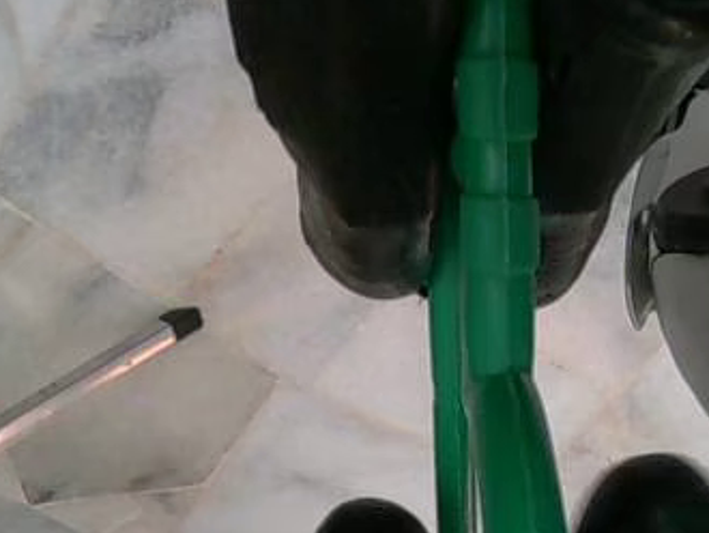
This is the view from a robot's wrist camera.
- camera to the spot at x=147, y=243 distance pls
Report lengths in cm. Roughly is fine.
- about 79cm
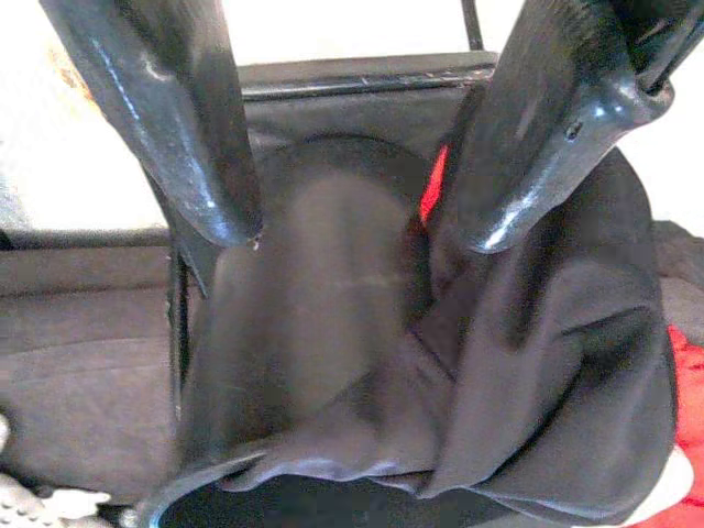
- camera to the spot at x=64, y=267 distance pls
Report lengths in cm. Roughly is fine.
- about 86cm
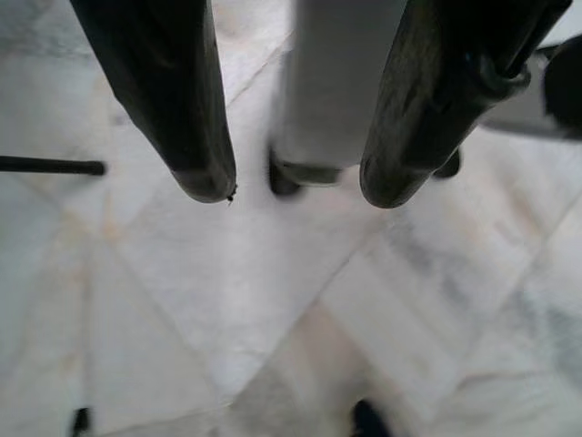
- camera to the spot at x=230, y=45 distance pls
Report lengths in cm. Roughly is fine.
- about 59cm
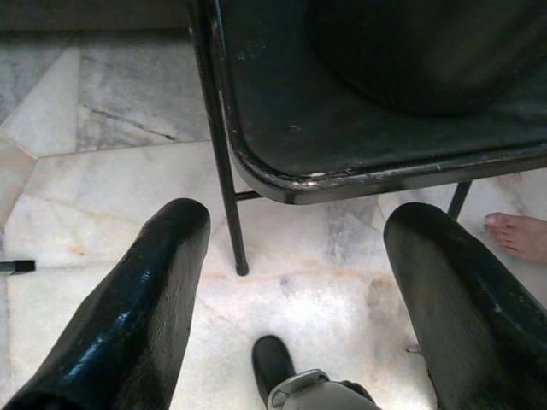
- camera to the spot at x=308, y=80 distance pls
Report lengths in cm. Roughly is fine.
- about 29cm
